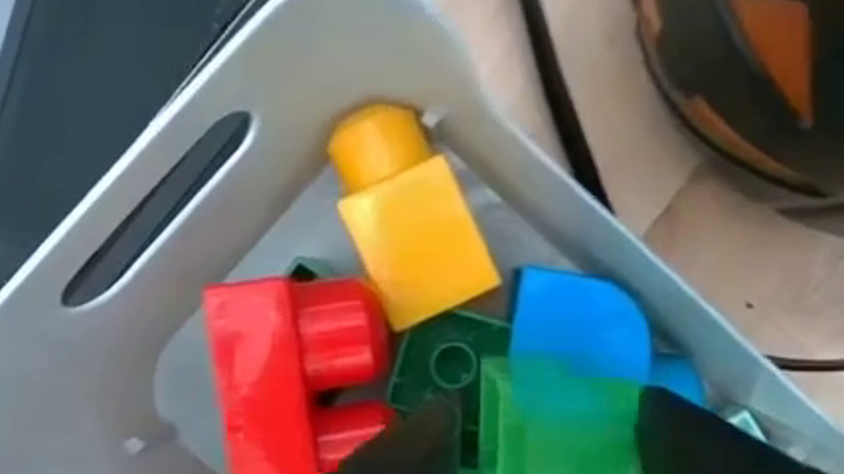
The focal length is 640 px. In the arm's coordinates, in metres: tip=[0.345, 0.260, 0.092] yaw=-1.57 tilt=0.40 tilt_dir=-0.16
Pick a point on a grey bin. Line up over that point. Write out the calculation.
Grey bin: pixel (85, 360)
Spot straight below the gripper: (519, 387)
Gap right in the picture ≈ -0.104 m
Gap up in the picture ≈ 0.006 m
Picture right, in the arm's axes = (cos(yaw), sin(yaw)) = (cos(-1.57), sin(-1.57)) = (0.001, -1.000)
Picture up, in the arm's axes = (-sin(yaw), cos(yaw)) = (1.000, 0.001)
Move = gap right · picture right + gap up · picture up = -0.104 · (0.001, -1.000) + 0.006 · (1.000, 0.001) = (0.006, 0.104) m
New position = tip + move = (0.345, 0.260) + (0.006, 0.104) = (0.351, 0.364) m
Distance to move = √(0.006² + 0.104²) = 0.104 m
Already lined up (within 0.02 m)? 0.104 ≥ 0.02, so no
